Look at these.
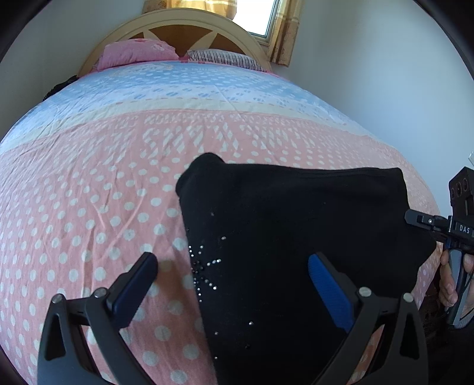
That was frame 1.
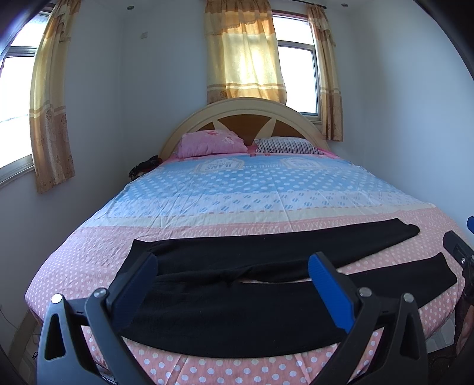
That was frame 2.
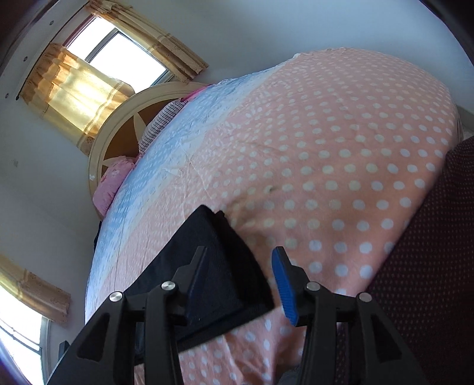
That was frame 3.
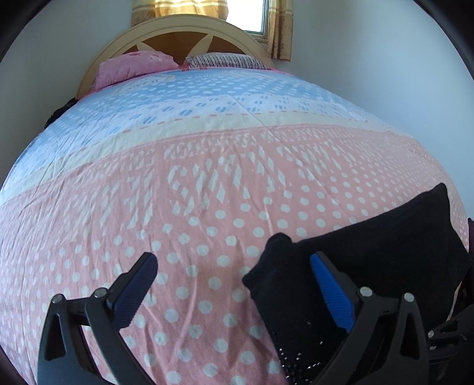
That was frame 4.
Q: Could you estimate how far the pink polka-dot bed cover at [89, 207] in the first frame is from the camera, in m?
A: approximately 0.127 meters
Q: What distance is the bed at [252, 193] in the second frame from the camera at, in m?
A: approximately 0.733 meters
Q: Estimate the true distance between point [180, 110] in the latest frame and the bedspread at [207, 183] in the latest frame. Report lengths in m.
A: approximately 0.240 meters
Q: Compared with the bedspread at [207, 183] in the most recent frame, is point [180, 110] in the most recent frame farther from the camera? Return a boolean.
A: true
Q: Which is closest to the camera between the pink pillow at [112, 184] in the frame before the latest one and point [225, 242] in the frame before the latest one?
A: point [225, 242] in the frame before the latest one
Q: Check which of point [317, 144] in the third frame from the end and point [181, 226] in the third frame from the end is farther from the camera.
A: point [317, 144] in the third frame from the end
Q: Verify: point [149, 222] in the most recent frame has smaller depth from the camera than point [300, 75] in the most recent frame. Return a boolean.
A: true
